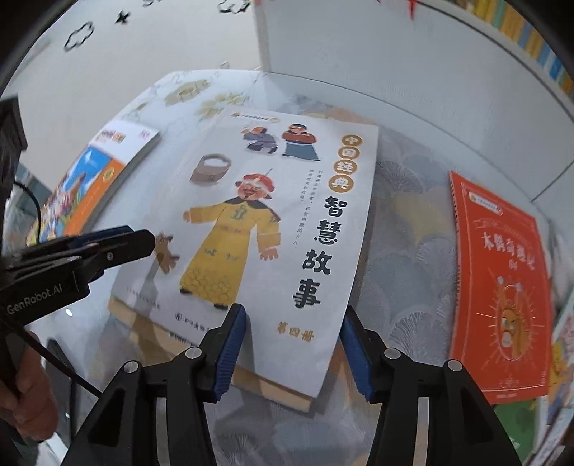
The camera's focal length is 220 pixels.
Prompt: Length of the straight line joining pixel (319, 307) and pixel (317, 176)? (Unit: cm)
Response: 9.6 cm

Prompt: camera distance: pixel (321, 422) less than pixel (349, 79)? True or false?
Response: true

Prompt: Tell me the distance from the viewpoint to pixel (200, 146). (Unit: cm)
Response: 18.8 cm

Prompt: Depth reading at pixel (317, 176)? (Unit: cm)
Response: 16.0 cm

Prompt: Figure out whether pixel (301, 319) or pixel (345, 140) is nearer the camera.
Response: pixel (301, 319)

